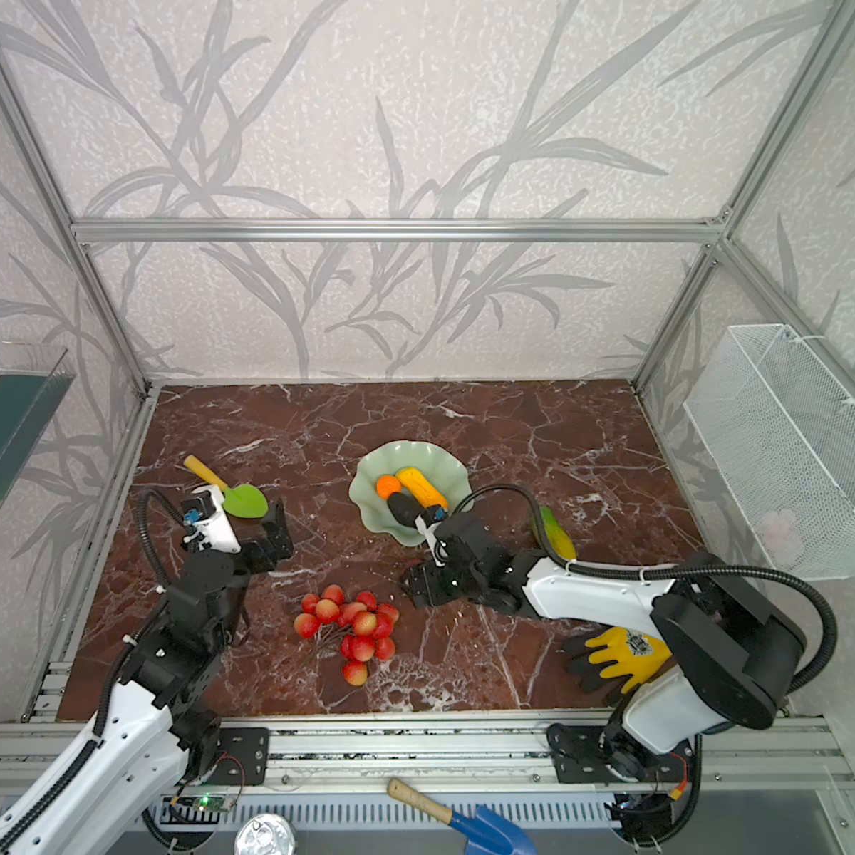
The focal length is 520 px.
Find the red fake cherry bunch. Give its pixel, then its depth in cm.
(361, 630), 78.3 cm
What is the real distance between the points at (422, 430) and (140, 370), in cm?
67.1
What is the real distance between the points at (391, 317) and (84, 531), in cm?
76.9
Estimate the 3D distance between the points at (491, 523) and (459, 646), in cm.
24.6
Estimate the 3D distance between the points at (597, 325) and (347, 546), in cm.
73.7
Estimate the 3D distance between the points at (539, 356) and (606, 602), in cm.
78.9
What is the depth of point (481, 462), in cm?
109.7
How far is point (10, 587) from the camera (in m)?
0.833
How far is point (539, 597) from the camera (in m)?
0.626
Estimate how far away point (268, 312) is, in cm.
112.7
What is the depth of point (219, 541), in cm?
67.0
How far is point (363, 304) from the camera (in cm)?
112.1
